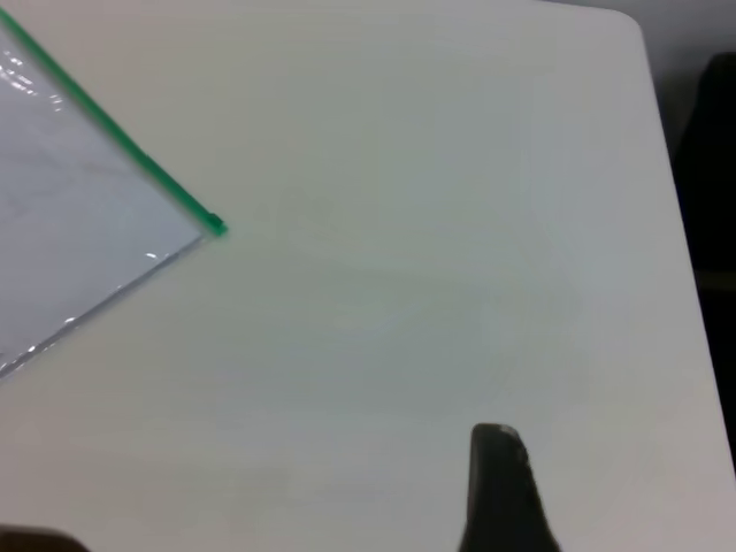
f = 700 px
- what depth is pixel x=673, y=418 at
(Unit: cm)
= 50.3
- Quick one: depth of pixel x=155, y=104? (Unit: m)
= 0.625
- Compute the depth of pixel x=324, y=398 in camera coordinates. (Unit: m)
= 0.491
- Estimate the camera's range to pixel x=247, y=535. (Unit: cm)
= 44.0
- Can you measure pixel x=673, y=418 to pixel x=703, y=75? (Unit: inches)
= 17.4
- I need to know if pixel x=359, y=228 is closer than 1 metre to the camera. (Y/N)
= Y.
